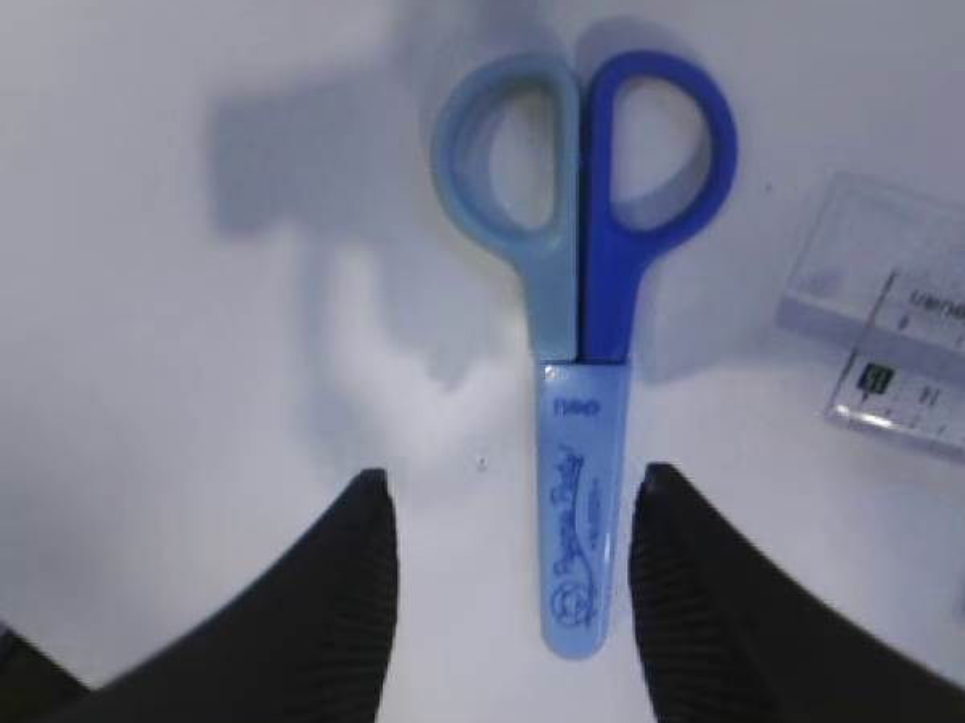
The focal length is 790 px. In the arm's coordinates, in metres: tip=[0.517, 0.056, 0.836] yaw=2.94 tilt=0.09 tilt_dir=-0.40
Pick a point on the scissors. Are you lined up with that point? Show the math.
Scissors: at (581, 265)
Spot straight below the gripper: (525, 369)
Gap right in the image ≈ 0.010 m
Gap up in the image ≈ 0.024 m
Image right, in the arm's axes = (cos(yaw), sin(yaw)) = (cos(2.94), sin(2.94)) = (-0.980, 0.200)
Image up, in the arm's axes = (-sin(yaw), cos(yaw)) = (-0.200, -0.980)
Move = gap right × image right + gap up × image up = 0.010 × (-0.980, 0.200) + 0.024 × (-0.200, -0.980) = (-0.015, -0.022) m
New position = tip + move = (0.517, 0.056) + (-0.015, -0.022) = (0.502, 0.034) m
Distance to move = √((-0.015)² + (-0.022)²) = 0.027 m
Lined up (within 0.02 m)? 0.027 ≥ 0.02, so no
